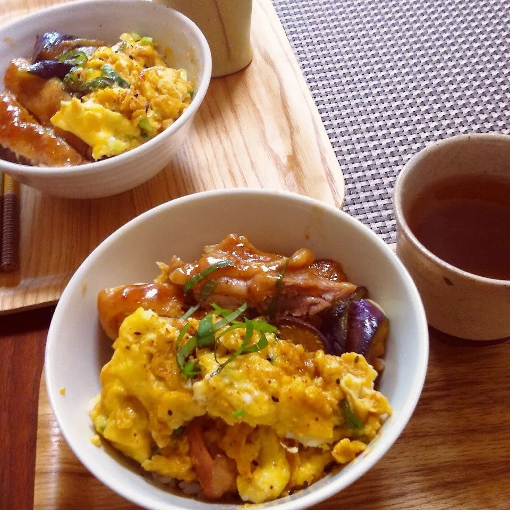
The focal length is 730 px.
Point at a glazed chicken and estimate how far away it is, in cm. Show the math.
Position in the image: (233, 285)
Edges: (99, 298), (343, 274)
Size in pixels = √((343 - 99)² + (298 - 274)²) = 245 px
Real size ≈ 9.7 cm
Distance from the camera = focal length · real size / size in pixels = 730 · 9.7 / 245 = 28.9 cm
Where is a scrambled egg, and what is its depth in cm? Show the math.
Position in the image: (239, 406)
Edges: (103, 389), (380, 425)
Size in pixels = √((380 - 103)² + (425 - 389)²) = 279 px
Real size ≈ 10.0 cm
Distance from the camera = focal length · real size / size in pixels = 730 · 10.0 / 279 = 26.2 cm
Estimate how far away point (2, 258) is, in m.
0.35
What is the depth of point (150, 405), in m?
0.26
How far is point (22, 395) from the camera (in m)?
0.34
